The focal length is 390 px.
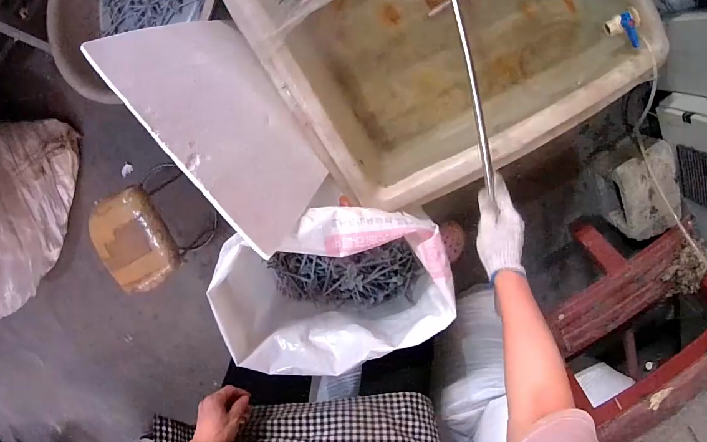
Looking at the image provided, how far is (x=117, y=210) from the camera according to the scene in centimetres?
78.8

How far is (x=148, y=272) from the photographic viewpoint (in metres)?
0.812

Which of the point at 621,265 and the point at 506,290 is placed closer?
the point at 506,290

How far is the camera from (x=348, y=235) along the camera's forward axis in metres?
0.590

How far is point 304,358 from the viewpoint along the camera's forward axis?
626 millimetres

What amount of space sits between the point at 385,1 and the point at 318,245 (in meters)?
0.560

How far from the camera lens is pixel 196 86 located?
51.9 centimetres

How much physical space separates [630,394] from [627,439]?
0.668 feet

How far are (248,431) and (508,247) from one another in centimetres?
48.1

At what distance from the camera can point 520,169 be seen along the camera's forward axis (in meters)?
0.954

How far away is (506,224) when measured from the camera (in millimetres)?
501

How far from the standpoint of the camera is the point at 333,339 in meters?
0.661

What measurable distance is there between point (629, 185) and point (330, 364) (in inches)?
31.04

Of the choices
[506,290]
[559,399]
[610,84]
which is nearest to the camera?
[559,399]

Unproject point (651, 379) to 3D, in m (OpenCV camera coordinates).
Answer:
(0.630, 0.356, 0.583)

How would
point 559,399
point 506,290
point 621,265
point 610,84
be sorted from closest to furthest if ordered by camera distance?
point 559,399
point 506,290
point 610,84
point 621,265

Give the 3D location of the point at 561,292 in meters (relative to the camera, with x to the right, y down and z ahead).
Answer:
(0.627, 0.228, 1.030)

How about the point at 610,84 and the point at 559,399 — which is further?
the point at 610,84

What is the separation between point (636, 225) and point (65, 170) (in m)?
1.658

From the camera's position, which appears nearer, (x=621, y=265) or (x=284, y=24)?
(x=284, y=24)

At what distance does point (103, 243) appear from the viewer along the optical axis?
2.609 feet

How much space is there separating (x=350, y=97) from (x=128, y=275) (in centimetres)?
68.3

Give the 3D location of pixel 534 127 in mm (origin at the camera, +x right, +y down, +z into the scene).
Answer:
(355, -178, 677)
